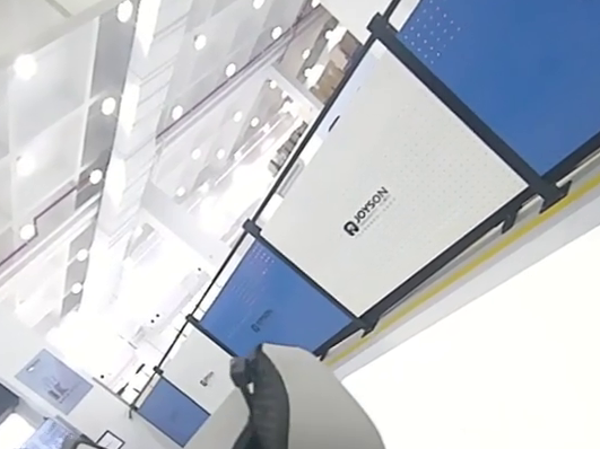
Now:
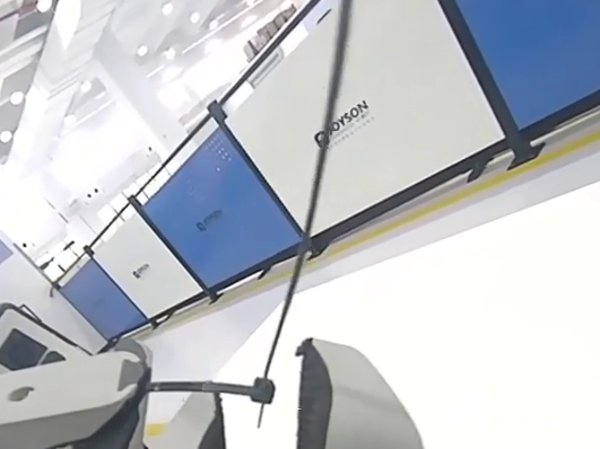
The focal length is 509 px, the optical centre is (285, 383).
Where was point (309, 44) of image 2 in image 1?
[324, 150]
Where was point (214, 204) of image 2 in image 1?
[264, 306]
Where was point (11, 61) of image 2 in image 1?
[75, 227]
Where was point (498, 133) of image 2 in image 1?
[520, 184]
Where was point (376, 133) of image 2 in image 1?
[400, 212]
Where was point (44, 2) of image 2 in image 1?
[96, 175]
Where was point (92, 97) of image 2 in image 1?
[144, 239]
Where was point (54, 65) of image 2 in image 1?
[110, 222]
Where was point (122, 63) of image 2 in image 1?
[165, 206]
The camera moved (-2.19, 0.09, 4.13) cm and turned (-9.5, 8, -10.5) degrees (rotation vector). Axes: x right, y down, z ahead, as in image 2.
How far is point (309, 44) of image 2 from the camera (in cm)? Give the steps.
Same point in image 1: (324, 150)
Lens distortion: small
Without the rotation = (324, 150) rotated by (9.5, -8, 10.5) degrees = (307, 47)
Disparity in y = 47 - 44 = 3 px, too small to triangulate
Estimated depth ~ 211.4 cm
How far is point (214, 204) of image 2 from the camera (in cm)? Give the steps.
Same point in image 1: (264, 306)
Lens distortion: small
Without the rotation = (264, 306) rotated by (9.5, -8, 10.5) degrees = (213, 206)
Disparity in y = 206 - 204 = 2 px, too small to triangulate
Estimated depth ~ 302.3 cm
